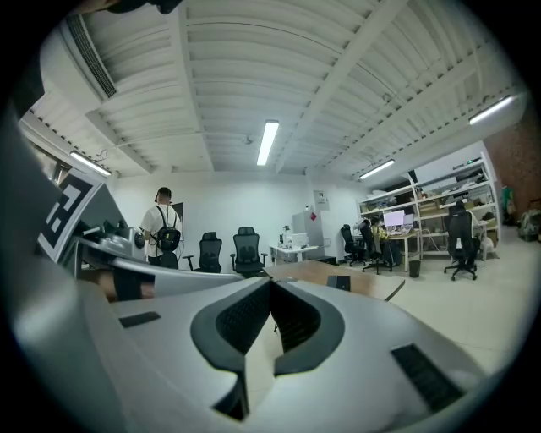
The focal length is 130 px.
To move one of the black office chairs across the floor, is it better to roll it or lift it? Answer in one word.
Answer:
Roll
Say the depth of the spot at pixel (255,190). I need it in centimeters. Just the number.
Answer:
296
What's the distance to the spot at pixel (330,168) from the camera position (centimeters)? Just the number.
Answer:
315
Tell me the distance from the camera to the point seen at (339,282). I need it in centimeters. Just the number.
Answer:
49
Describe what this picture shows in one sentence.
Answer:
A fisheye view from a gripper shows a white-walled workspace with black office chairs, desks, loaded shelves and a person wearing a black bag on their back.
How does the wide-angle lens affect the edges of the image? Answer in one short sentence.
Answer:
The scene is curved by fisheye distortion and the corners are black.
